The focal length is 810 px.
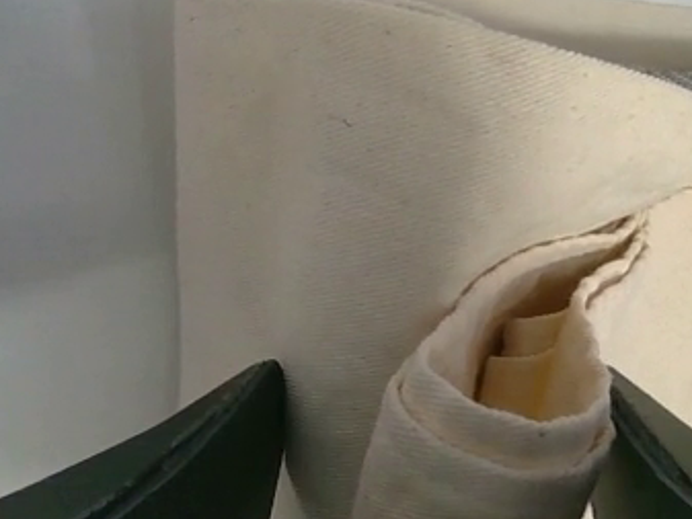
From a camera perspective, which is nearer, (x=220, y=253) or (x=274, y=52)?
(x=274, y=52)

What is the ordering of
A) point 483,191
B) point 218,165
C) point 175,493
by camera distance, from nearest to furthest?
point 175,493 → point 483,191 → point 218,165

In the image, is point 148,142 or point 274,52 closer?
point 274,52

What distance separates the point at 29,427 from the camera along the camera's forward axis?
0.579 feet

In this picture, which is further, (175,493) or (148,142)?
(148,142)

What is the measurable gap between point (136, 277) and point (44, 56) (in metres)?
0.049

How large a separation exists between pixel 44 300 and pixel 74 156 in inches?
1.17

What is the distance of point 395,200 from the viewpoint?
0.126 meters

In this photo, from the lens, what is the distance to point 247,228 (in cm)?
14.8

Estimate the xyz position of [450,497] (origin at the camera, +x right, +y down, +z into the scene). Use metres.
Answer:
(0.014, 0.032, 0.107)

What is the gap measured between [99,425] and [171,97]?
7.5 centimetres

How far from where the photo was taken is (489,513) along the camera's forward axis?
0.107 m

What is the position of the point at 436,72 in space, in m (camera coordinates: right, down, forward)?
(0.014, -0.028, 0.120)

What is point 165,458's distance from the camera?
0.100 meters

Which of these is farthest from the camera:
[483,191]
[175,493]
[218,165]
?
[218,165]

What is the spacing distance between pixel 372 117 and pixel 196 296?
0.062 meters

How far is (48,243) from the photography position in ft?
0.535

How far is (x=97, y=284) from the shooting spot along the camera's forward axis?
0.173 meters

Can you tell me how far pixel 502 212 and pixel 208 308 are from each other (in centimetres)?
6.6

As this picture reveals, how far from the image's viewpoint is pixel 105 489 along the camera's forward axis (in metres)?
0.091

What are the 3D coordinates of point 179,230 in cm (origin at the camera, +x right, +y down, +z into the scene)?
(-3.2, -0.6, 16.6)

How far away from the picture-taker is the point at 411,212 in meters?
0.126

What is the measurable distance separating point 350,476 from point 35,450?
78 millimetres
